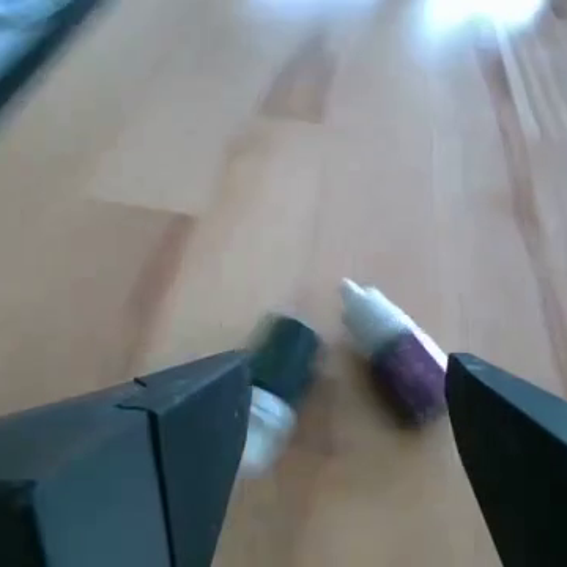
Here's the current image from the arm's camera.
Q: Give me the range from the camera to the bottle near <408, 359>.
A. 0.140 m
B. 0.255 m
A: A. 0.140 m
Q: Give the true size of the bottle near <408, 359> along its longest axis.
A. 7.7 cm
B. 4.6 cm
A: B. 4.6 cm
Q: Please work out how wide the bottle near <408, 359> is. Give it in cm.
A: 1.7 cm
